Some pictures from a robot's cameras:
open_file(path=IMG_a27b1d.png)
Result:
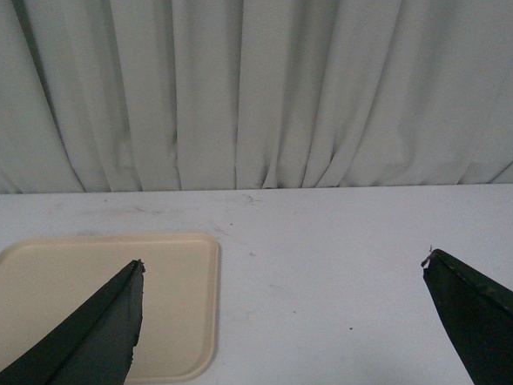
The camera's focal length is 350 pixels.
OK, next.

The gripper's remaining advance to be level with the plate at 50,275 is 25 cm.
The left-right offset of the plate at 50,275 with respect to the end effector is 26 cm left.
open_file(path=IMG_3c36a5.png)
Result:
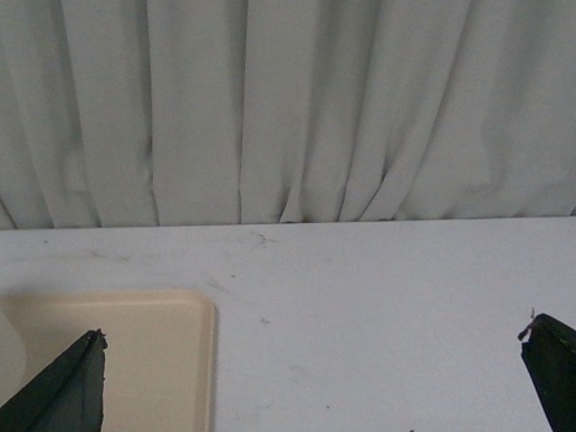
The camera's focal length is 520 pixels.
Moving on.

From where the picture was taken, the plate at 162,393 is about 41 cm away.
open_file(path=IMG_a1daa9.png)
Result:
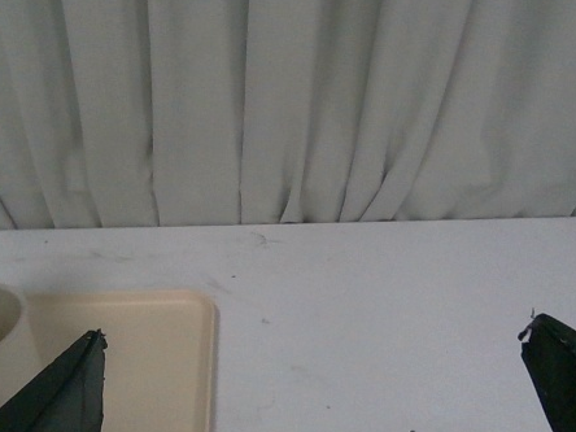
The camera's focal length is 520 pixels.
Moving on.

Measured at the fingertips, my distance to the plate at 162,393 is 34 cm.
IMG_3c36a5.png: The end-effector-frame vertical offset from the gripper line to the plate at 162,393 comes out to 26 cm down.
